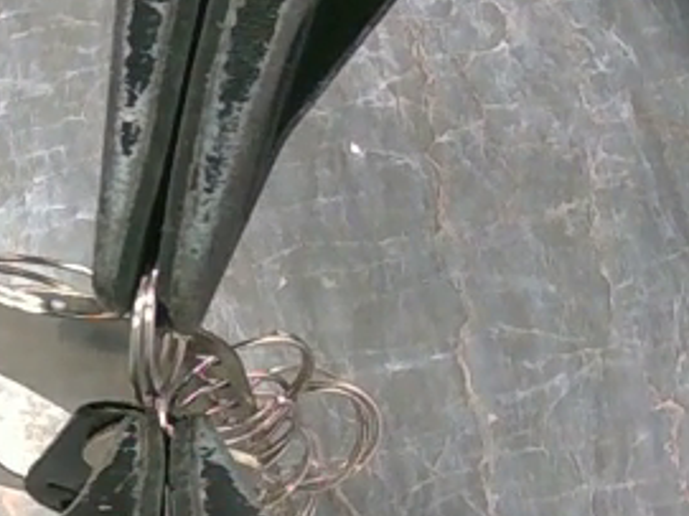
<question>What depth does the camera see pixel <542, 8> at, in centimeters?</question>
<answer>About 43.6 centimeters from the camera.</answer>
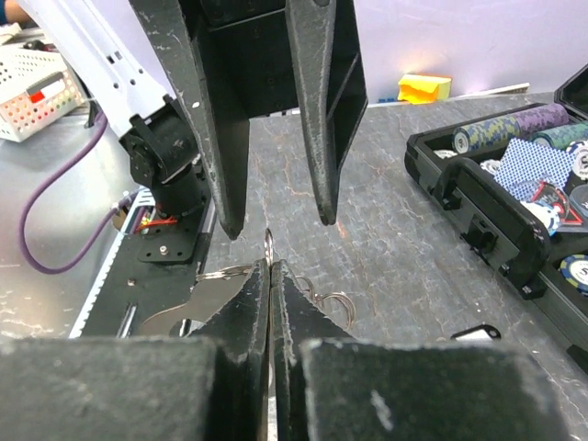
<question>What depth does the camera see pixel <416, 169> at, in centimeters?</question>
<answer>About 49.8 centimeters from the camera.</answer>
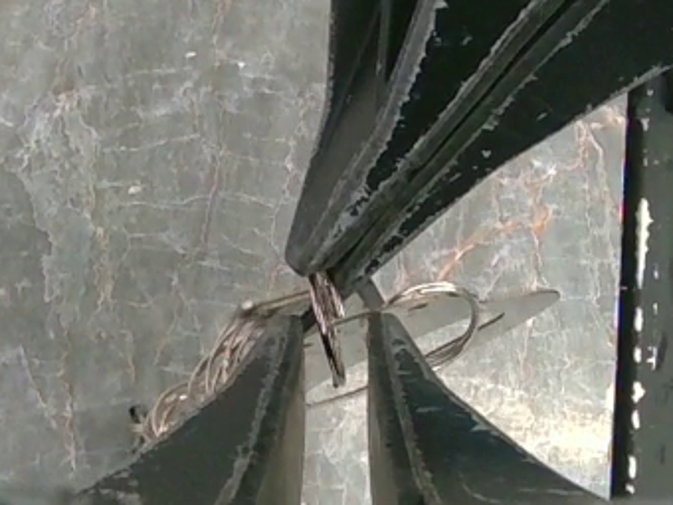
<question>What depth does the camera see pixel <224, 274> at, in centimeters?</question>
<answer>About 36.7 centimeters from the camera.</answer>
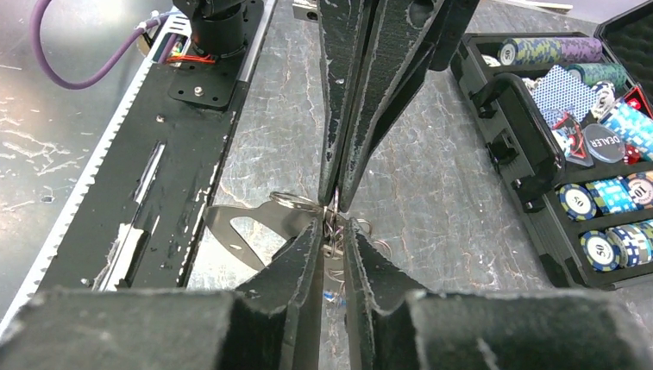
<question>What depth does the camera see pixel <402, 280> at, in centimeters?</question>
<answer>About 8.4 centimeters from the camera.</answer>
